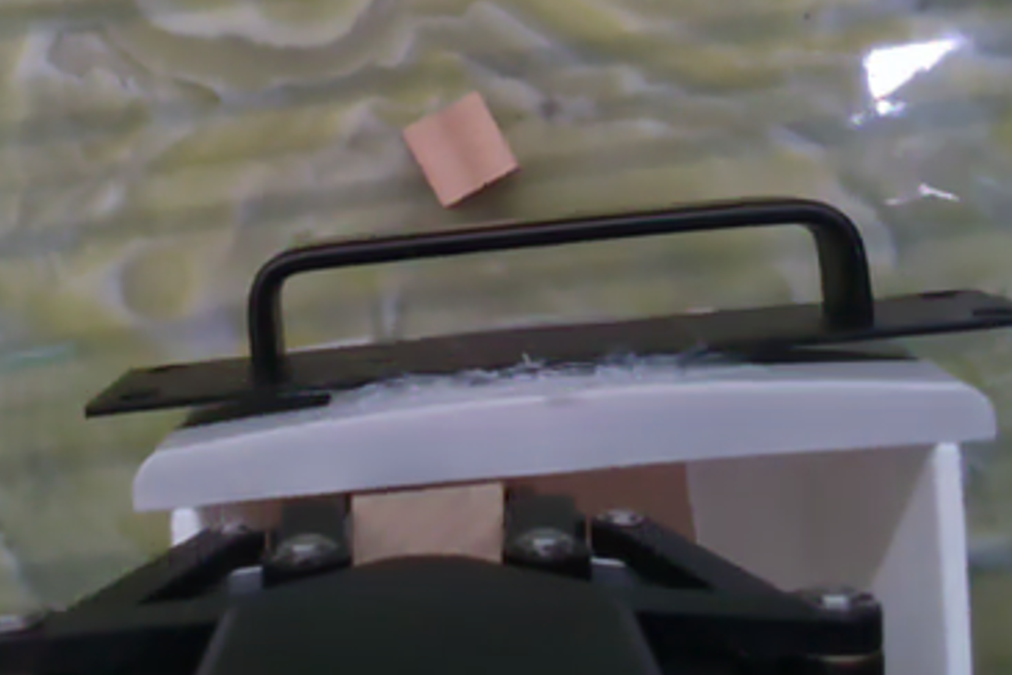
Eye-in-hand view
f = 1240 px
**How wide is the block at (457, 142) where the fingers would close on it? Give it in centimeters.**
2.9 centimetres.

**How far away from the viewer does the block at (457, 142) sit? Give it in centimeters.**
42.1 centimetres.

